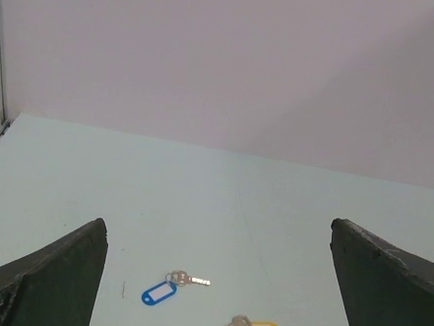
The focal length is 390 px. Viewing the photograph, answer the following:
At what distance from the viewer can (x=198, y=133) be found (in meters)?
0.79

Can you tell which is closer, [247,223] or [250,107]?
[247,223]

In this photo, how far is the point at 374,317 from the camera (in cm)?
10.6

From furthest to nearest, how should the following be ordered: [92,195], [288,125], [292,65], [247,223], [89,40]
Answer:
[288,125]
[292,65]
[89,40]
[247,223]
[92,195]

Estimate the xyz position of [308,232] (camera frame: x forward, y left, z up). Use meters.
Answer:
(0.658, -0.158, -0.119)

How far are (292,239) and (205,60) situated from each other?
0.35 m

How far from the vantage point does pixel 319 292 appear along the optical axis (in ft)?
1.79

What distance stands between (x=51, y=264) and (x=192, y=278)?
42.8 cm

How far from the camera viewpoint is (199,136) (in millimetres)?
797

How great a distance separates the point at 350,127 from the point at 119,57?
484 millimetres

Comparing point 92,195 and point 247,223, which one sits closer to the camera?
point 92,195

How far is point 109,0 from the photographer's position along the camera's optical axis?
0.65m

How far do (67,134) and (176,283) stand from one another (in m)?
0.38

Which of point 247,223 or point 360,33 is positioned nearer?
point 247,223

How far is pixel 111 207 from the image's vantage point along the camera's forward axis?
1.919ft

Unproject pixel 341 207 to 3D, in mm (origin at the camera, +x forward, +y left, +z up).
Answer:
(747, -245, -87)

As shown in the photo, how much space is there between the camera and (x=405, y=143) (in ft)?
2.77

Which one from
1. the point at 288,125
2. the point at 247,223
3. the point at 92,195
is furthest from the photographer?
the point at 288,125

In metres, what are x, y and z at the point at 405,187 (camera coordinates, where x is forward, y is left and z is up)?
(0.882, -0.437, -0.057)

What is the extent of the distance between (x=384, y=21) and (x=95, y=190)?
22.95 inches

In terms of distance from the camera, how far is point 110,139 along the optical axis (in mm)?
741

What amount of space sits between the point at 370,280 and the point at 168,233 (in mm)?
480

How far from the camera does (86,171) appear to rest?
0.64 m
